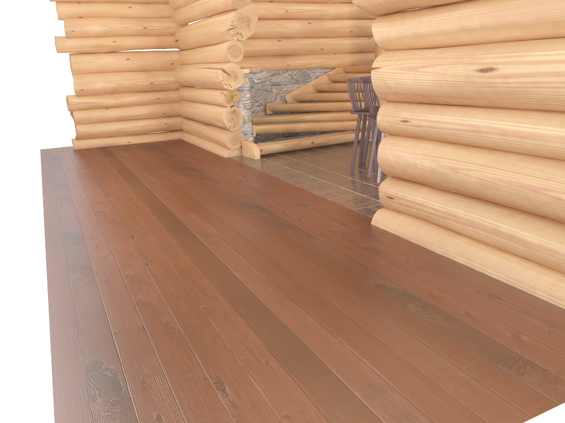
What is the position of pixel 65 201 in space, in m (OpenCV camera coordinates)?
(-2.76, -0.12, 6.24)

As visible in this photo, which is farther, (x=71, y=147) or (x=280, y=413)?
(x=71, y=147)

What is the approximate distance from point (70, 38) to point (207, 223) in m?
7.07

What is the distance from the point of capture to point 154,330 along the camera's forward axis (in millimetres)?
3047

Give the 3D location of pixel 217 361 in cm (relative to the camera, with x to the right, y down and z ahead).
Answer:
(-36, 83, 270)

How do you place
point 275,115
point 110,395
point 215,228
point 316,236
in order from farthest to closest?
point 275,115 > point 215,228 > point 316,236 > point 110,395

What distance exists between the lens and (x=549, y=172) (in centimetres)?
312

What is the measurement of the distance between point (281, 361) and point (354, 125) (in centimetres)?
760

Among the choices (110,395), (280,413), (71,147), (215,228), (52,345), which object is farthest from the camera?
(71,147)

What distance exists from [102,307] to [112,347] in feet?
1.88

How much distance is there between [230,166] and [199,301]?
4.81 meters

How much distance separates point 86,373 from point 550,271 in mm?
2943

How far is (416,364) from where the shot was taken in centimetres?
258

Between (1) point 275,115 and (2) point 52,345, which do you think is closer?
(2) point 52,345

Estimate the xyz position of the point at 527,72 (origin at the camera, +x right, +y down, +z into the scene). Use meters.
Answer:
(1.55, -0.88, 3.09)

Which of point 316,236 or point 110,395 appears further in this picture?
point 316,236

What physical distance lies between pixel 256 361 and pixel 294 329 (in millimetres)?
392

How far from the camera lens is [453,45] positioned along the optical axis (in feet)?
12.6

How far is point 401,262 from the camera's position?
3.89 metres

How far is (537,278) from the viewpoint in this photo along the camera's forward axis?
10.7 ft

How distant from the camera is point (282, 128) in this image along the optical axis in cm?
923

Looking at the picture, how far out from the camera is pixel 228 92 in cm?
848

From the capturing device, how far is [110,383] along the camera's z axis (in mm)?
2552
